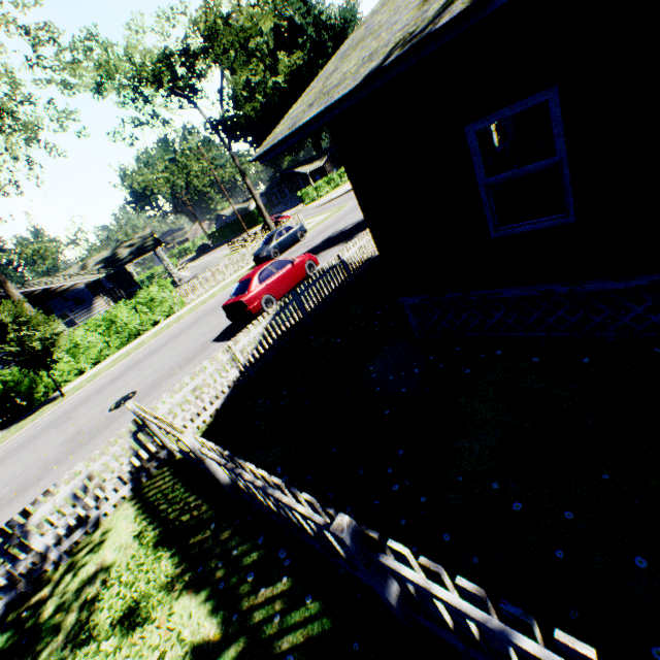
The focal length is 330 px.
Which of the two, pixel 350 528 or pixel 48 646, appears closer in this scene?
pixel 350 528

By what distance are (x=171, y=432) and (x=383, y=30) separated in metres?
6.91

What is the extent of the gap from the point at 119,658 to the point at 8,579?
3219 millimetres

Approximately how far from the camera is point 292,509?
331cm

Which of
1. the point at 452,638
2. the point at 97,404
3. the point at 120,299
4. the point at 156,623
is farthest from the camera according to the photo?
the point at 120,299

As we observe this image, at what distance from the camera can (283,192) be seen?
73.5 meters

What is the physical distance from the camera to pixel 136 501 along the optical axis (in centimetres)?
676

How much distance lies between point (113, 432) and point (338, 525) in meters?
10.5

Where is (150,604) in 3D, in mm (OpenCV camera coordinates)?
(-2511, 3835, 4605)

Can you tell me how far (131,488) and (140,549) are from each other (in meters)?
1.88

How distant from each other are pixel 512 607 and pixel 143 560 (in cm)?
575

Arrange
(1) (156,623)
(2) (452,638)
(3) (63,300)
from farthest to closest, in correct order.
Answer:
1. (3) (63,300)
2. (1) (156,623)
3. (2) (452,638)

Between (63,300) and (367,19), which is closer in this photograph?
(367,19)

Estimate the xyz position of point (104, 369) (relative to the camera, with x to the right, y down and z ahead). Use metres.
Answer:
(-12.15, 2.14, 17.80)

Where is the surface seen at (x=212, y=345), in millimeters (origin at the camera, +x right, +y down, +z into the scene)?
(-4705, 643, 13266)

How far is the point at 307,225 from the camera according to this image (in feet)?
105

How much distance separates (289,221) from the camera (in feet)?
108

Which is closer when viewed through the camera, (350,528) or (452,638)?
(350,528)

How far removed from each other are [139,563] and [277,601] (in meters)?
2.83

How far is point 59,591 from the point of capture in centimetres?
560

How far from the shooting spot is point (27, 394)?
699 inches

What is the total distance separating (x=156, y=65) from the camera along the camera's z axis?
25.3 metres

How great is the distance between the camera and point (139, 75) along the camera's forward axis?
2647 centimetres
